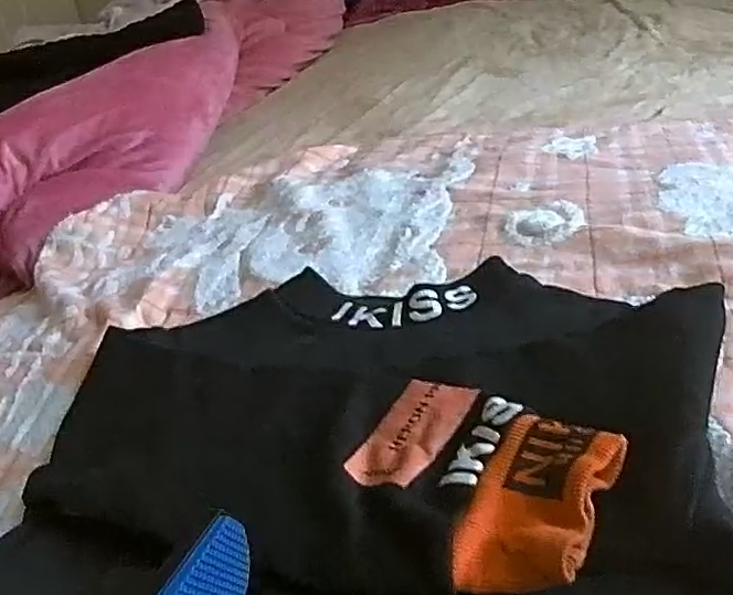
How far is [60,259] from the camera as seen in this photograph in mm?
703

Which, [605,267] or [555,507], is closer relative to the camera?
[555,507]

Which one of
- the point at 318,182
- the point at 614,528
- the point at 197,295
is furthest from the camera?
the point at 318,182

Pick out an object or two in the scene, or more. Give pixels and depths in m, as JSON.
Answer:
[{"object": "pink duvet", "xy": [86, 182], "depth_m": 0.772}]

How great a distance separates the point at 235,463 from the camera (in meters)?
0.327

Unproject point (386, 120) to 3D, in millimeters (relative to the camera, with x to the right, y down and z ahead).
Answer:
(21, -225, 850)

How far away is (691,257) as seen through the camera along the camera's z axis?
39.5cm

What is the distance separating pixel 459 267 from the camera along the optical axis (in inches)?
18.62

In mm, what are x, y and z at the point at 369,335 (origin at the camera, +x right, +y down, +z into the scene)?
(2, 22, 408)

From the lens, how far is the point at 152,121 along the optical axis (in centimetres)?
83.6

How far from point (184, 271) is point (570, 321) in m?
0.365

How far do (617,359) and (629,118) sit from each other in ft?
1.442

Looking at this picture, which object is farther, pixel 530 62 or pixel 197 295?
pixel 530 62

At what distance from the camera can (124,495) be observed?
1.035 feet

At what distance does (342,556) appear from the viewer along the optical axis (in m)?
0.261

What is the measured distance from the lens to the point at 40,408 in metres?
0.468

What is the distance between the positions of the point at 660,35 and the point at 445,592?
38.29 inches

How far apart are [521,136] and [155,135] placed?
1.523 feet
